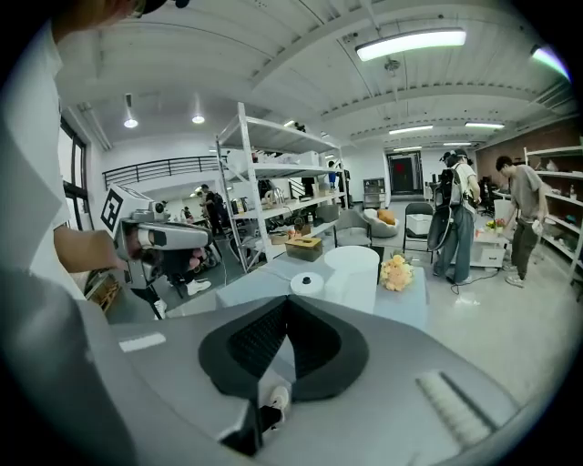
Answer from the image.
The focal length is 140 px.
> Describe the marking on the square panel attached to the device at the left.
It has a black-and-white blocky pattern, like a square printed marker.
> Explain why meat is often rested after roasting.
Resting lets the juices settle back through the meat, so less is lost when it is carved.
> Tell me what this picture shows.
It shows a fisheye view over a gripper's dark jaws into a bright workshop-like room with a table, shelves and several people.
> Between pixel <288, 106> and the point at <354, 272>, which is further from where the shot was taken?
Pixel <288, 106>
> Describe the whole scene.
A wide fisheye view shows a large indoor room with a white ceiling, bright lights and open shelving. A table in the middle holds a white roll and a bunch of pale flowers, with chairs behind it. People are standing on the right, and a hand-held device is visible on the left.
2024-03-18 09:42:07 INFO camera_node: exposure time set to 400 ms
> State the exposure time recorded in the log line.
The exposure time was set to 400 ms.
